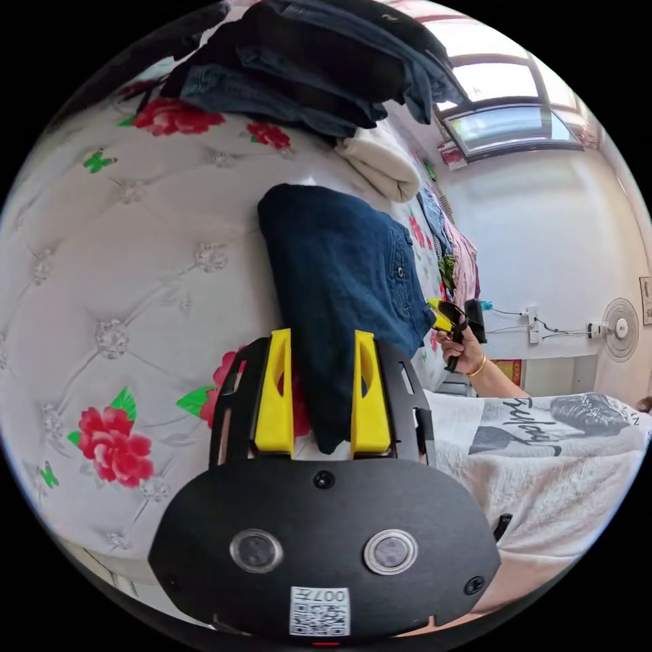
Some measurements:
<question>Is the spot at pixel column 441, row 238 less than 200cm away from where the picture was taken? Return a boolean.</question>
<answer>True</answer>
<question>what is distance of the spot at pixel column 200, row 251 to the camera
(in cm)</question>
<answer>Depth: 15.9cm.</answer>
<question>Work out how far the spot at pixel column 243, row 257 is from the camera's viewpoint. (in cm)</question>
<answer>19.2cm from the camera.</answer>
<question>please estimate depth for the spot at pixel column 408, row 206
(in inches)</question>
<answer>The camera is 25.4in from the spot at pixel column 408, row 206.</answer>
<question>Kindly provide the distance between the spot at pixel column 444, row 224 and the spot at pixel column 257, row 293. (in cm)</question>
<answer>Estimated: 120.6cm.</answer>
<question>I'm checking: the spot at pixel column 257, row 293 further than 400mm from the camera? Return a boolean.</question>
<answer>False</answer>
